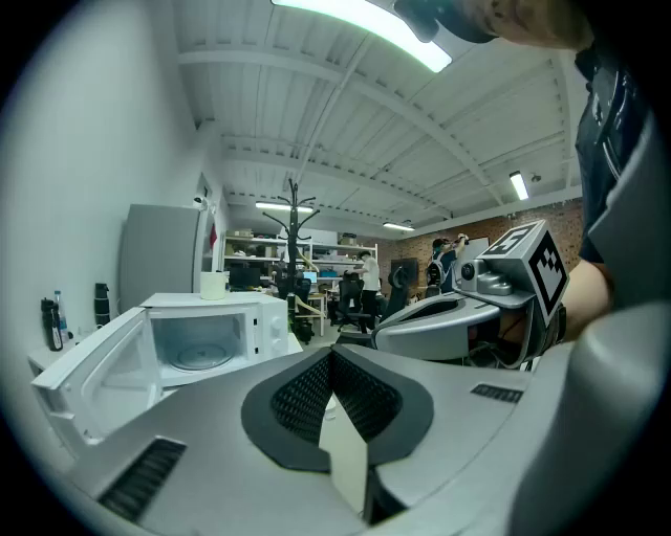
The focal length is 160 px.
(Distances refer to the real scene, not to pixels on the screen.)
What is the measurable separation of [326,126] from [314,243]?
2.598 metres

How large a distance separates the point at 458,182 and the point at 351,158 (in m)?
2.255

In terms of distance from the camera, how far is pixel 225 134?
59.11 inches

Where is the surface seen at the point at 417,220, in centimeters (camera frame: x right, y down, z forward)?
(271.9, -145.9, 464.8)

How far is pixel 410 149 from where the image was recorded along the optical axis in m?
1.915

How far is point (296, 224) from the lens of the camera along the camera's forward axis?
3.320ft

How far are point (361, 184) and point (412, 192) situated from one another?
4.402ft

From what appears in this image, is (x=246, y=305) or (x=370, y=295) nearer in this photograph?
(x=246, y=305)

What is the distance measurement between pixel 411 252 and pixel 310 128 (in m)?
4.641

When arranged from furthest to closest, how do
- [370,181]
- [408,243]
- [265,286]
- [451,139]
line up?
[408,243] → [265,286] → [370,181] → [451,139]

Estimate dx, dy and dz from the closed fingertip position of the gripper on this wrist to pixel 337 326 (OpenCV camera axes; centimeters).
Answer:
(6.9, 123.0, 309.8)

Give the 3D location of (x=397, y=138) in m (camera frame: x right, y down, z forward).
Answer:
(0.894, -1.765, 1.758)

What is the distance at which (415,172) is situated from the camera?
8.054 feet

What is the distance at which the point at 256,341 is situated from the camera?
0.470m

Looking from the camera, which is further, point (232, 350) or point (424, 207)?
point (424, 207)

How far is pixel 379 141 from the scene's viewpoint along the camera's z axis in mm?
1860

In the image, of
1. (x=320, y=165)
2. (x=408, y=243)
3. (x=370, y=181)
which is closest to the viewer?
(x=320, y=165)

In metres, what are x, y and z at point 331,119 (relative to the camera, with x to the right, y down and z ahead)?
(-0.019, -1.777, 1.520)

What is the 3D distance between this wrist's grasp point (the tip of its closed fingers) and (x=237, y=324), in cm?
58.4

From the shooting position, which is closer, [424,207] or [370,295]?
[370,295]

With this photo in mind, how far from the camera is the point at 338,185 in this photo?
3040 millimetres

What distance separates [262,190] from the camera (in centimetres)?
314.4

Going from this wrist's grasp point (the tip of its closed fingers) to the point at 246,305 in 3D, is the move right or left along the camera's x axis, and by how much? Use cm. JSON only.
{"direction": "left", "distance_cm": 28.2}

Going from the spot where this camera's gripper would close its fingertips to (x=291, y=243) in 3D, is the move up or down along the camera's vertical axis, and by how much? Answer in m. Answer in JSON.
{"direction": "up", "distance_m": 0.195}

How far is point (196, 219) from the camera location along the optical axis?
756 mm

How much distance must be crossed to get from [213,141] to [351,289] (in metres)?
3.089

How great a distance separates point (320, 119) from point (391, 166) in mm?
1530
